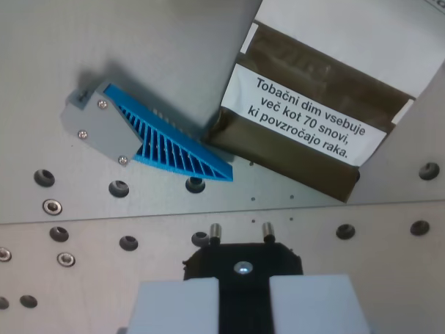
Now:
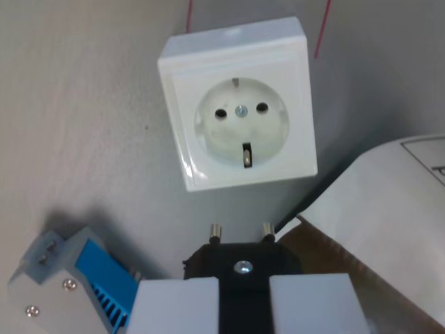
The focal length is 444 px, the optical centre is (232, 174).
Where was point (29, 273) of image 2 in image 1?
[73, 102]
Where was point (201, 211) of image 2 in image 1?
[186, 42]
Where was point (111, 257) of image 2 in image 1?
[130, 96]
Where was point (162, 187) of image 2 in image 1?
[152, 29]
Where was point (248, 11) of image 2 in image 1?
out of view
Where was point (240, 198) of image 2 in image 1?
[212, 23]
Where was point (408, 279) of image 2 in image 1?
[355, 54]
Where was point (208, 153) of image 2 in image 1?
out of view
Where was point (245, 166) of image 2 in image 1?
out of view
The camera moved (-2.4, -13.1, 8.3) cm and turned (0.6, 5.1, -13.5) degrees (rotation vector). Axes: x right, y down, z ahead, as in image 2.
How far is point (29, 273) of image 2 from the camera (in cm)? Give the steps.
In image 1: (73, 102)
Lens distortion: small
Corrected for the turn = (73, 102) rotated by (-0.6, -5.1, 13.5) degrees = (49, 63)
Disparity in y = 63 - 273 = -210 px
Pixels from centre = 63 - 174 = -111 px
Depth = (focal length * move down - pixels from centre * move ahead) / disparity = (444 * (-13.1) - (-111) * 8.3) / (-210) = (-5816.4 - (-921.3)) / (-210) = -4895.1 / (-210) = 23.3 cm
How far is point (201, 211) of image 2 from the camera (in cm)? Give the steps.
In image 1: (186, 42)
Lens distortion: small
Corrected for the turn = (186, 42) rotated by (-0.6, -5.1, 13.5) degrees = (178, 34)
Disparity in y = 34 - 211 = -177 px
Pixels from centre = 34 - 174 = -140 px
Depth = (focal length * move down - pixels from centre * move ahead) / disparity = (444 * (-13.1) - (-140) * 8.3) / (-177) = (-5816.4 - (-1162)) / (-177) = -4654.4 / (-177) = 26.3 cm
